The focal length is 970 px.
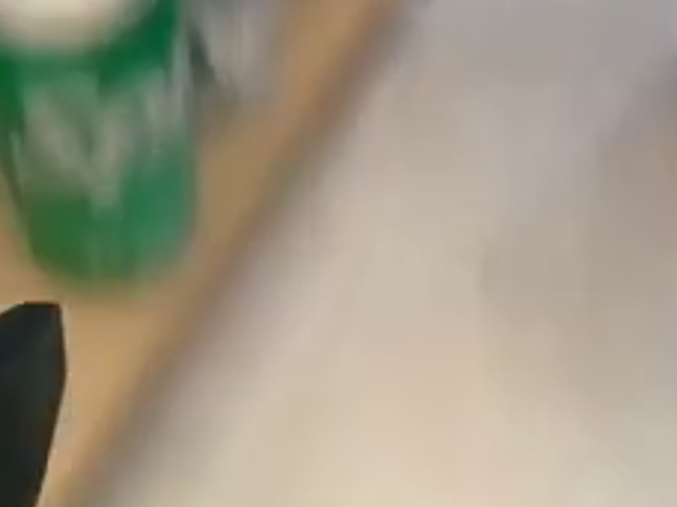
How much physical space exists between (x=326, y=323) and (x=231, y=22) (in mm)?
127

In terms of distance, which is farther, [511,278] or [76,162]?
[511,278]

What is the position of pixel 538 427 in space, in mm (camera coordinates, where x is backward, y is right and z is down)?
(-364, 72, 63)

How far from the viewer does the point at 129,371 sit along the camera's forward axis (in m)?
0.31

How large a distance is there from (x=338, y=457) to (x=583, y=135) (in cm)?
18.7

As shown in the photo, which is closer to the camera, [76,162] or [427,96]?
[76,162]

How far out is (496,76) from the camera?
0.45 meters

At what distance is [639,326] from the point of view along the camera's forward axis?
1.277 ft

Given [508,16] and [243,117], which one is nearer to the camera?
[243,117]

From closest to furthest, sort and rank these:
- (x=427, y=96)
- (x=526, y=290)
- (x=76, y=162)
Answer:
(x=76, y=162) → (x=526, y=290) → (x=427, y=96)

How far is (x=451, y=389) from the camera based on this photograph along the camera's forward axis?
14.53 inches

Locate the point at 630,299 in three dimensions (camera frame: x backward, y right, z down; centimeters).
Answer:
(-39.5, 11.6, 1.8)

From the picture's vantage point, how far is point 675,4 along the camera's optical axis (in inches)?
19.08

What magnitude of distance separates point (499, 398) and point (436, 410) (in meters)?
0.02

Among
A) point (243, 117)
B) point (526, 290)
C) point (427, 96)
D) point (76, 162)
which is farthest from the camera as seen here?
point (427, 96)

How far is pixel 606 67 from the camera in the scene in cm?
46.0

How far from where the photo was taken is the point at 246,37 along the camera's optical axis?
0.32m

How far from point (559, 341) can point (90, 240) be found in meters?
0.19

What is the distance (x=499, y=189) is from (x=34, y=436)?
0.34 metres

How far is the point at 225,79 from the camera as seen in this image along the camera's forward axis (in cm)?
33.2

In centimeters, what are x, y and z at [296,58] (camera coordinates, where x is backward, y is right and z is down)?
(-38.4, -1.7, -7.9)

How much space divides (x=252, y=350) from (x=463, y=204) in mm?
112

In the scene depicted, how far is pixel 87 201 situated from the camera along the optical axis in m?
0.27
